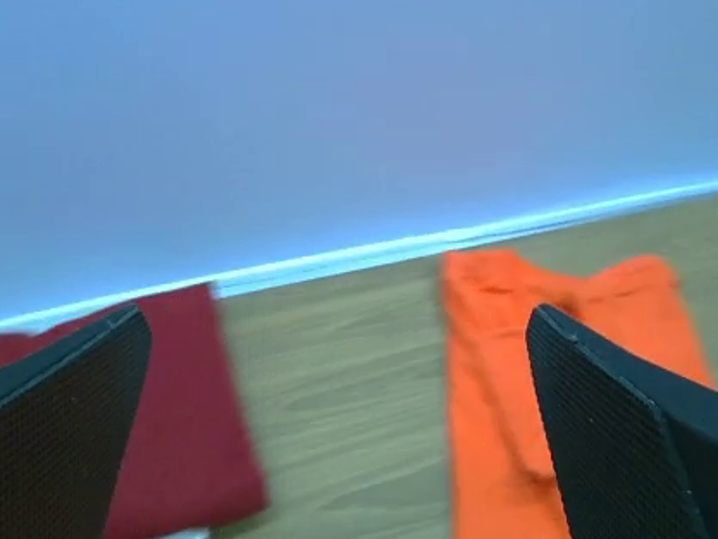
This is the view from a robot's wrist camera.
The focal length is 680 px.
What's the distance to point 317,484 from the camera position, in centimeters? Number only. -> 51.8
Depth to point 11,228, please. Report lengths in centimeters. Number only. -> 57.6
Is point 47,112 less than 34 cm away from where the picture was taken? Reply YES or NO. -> NO
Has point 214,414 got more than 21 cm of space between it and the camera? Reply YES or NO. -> YES
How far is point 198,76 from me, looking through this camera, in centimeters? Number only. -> 52.4
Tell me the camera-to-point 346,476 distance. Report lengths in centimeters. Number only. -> 52.3
